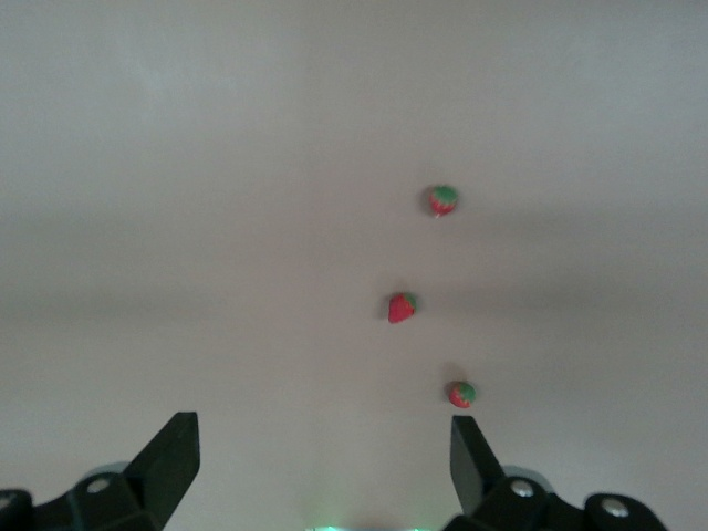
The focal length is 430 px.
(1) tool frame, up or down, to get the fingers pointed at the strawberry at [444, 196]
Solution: For pointing at the strawberry at [444, 196], the required vertical shift in gripper coordinates is up.
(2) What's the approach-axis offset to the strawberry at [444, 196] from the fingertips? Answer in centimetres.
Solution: About 32.3 centimetres.
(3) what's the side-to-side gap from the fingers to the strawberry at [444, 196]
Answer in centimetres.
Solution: 11.0 centimetres to the right to line up with the strawberry at [444, 196].
